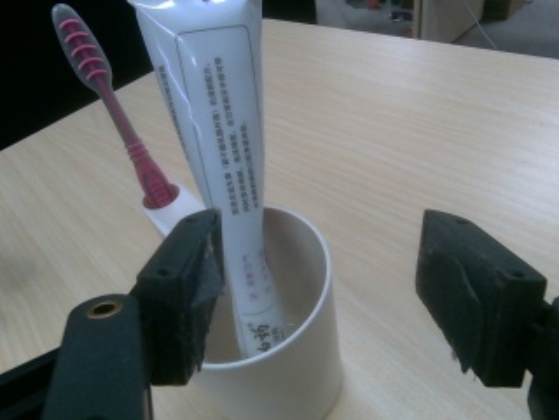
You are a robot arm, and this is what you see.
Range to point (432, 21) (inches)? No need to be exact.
65 inches
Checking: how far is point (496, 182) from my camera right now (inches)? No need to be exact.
11 inches
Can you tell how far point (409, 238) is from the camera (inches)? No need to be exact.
10 inches
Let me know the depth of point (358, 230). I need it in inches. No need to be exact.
11 inches
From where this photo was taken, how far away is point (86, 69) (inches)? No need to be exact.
7 inches
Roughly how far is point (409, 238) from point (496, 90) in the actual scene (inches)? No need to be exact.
9 inches
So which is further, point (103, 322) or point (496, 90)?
Point (496, 90)
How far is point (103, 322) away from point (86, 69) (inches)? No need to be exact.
6 inches
